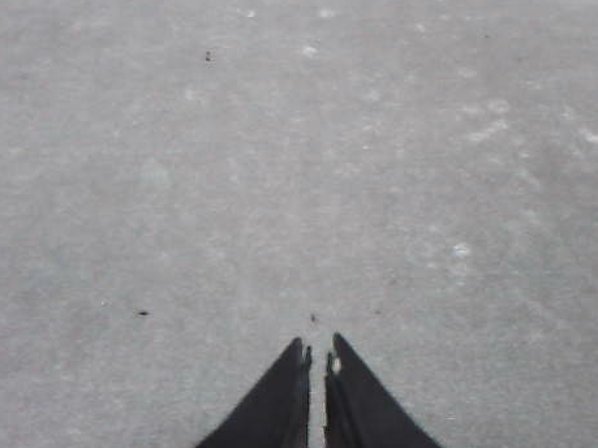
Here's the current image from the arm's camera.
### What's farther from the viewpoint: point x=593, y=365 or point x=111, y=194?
Point x=111, y=194

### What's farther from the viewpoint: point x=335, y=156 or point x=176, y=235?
Point x=335, y=156

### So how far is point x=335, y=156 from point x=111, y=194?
130mm

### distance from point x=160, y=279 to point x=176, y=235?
31mm

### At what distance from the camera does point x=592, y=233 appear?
305mm

